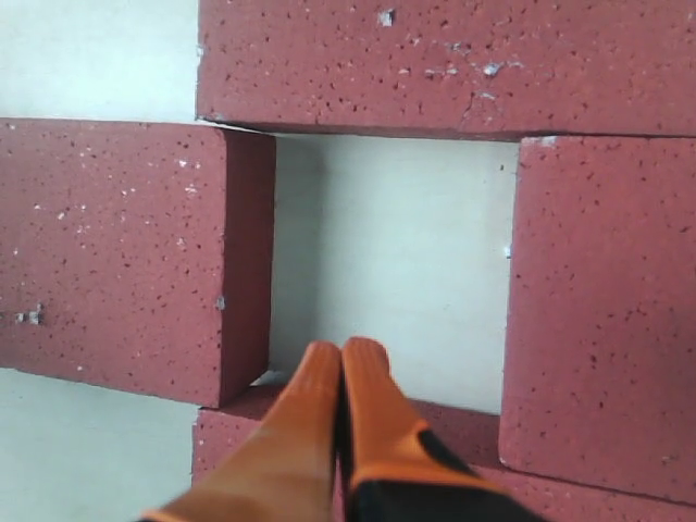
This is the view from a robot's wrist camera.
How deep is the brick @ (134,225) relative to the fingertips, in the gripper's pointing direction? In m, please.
About 0.120 metres.

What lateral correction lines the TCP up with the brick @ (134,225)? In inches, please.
It's 3.5 inches left.

